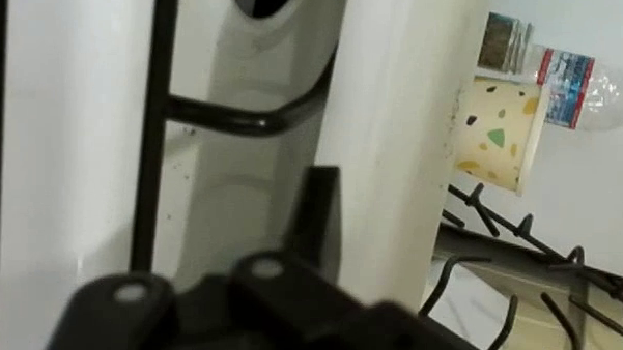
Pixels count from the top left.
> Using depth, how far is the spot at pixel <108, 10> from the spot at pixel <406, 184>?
6.8 inches
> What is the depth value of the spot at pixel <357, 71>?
8.7 inches
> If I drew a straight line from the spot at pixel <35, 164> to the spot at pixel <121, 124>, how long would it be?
0.8 inches
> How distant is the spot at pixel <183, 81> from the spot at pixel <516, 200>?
24.5 inches
